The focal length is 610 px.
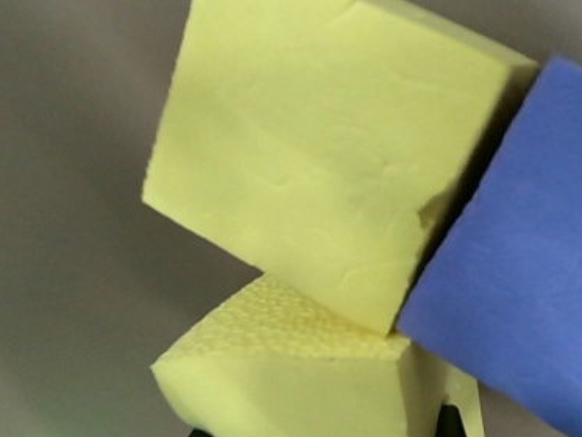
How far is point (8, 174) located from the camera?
24.1 cm

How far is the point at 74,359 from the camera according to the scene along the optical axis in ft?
0.821

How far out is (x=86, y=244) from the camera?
232 millimetres

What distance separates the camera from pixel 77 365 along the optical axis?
0.250m

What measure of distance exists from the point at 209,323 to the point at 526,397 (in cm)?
7.4

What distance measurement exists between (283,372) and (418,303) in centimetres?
3.2

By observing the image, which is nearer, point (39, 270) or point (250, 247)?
point (250, 247)

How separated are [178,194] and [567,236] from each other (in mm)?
77

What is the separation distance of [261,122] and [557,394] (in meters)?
0.075

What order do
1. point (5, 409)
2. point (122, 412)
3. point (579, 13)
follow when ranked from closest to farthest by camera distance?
point (579, 13) → point (122, 412) → point (5, 409)

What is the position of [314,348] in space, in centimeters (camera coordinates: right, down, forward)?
(0.5, 2.6, 12.3)

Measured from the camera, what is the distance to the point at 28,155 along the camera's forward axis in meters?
0.234

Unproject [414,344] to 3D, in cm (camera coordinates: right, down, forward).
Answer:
(2.5, 2.6, 12.1)

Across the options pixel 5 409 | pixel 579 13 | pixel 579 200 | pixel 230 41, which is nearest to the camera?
pixel 579 200

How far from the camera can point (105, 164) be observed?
0.716 feet

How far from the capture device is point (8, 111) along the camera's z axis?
23.3 cm

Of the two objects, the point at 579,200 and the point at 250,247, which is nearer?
the point at 579,200

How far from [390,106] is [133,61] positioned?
12.1cm

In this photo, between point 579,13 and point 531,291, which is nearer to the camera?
point 531,291

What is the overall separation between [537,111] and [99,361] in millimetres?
201

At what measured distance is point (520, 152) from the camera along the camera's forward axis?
98 millimetres

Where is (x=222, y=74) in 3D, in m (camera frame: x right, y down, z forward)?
(-0.013, -0.028, 0.119)

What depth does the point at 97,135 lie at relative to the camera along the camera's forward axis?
21.7 cm
